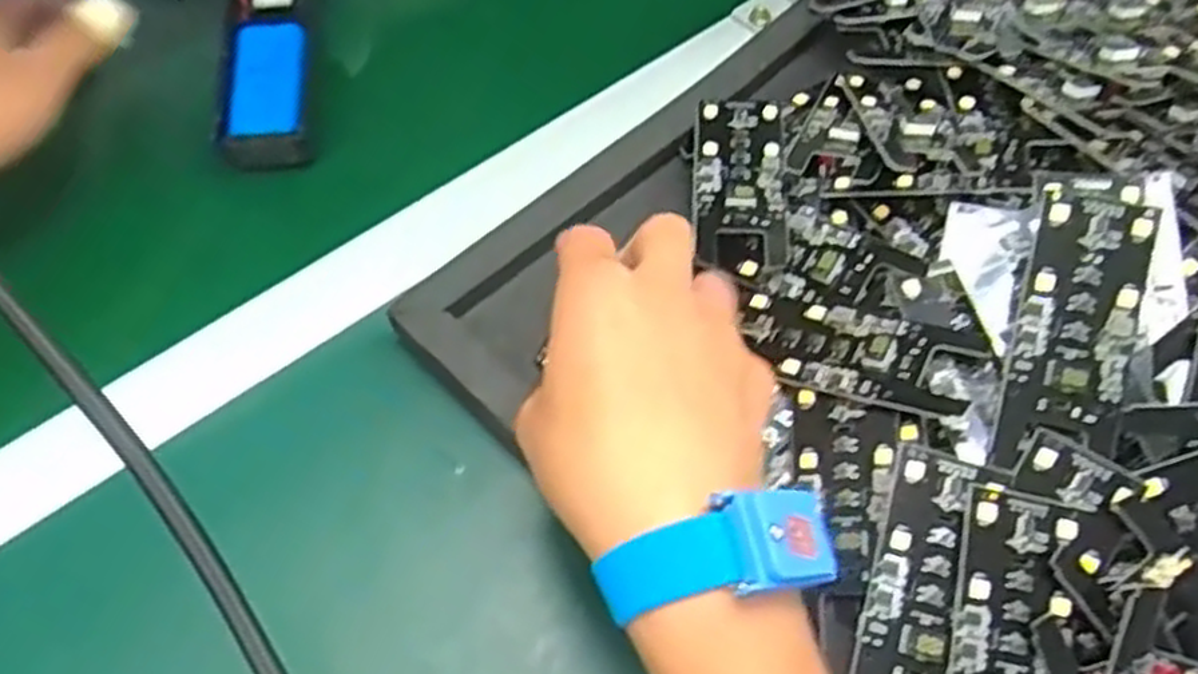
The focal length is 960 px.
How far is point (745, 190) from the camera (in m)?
0.425
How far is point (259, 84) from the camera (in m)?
0.467
